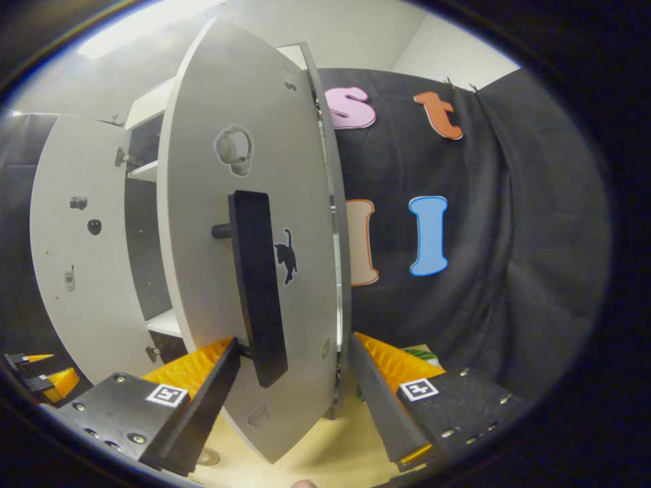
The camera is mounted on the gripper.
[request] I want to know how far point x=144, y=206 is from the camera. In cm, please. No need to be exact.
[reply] 44 centimetres.
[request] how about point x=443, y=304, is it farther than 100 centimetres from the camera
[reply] No.
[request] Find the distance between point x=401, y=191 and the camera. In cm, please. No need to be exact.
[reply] 65 centimetres.
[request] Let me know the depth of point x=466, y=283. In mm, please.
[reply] 641 millimetres.
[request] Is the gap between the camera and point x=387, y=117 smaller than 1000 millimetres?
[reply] Yes.
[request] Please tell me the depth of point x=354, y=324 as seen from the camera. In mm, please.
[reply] 716 millimetres.
